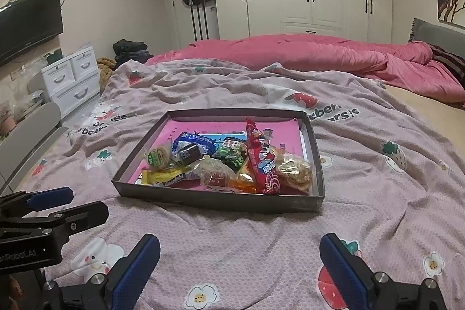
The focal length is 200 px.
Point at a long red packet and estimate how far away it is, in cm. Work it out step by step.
Location: (260, 153)
Endpoints: (249, 160), (273, 153)
Size in pixels = sqrt((273 - 249)^2 + (160 - 153)^2) = 25 px
Real size ≈ 3.1 cm
Distance from the camera = focal length * real size / size in pixels = 200 * 3.1 / 25 = 24.8 cm
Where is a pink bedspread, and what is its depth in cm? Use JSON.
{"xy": [348, 56], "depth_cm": 67.5}
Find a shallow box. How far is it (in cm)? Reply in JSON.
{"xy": [175, 122], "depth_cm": 42.3}
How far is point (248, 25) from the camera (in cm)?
203.9
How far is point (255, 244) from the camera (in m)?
0.218
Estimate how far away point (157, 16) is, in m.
2.143
